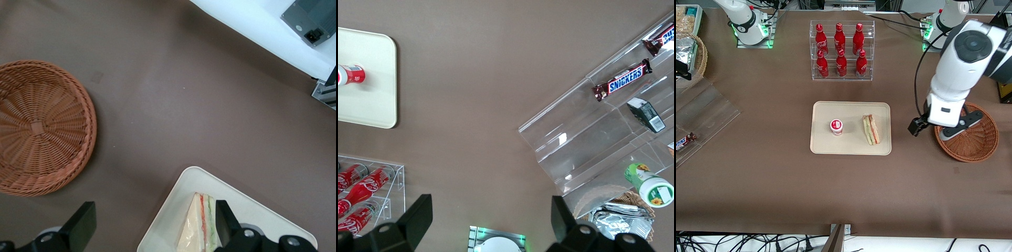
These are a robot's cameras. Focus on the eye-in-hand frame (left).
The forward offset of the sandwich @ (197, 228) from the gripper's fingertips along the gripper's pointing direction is 24.7 cm.
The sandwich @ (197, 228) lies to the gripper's right.
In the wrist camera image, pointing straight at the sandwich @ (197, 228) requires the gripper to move down.
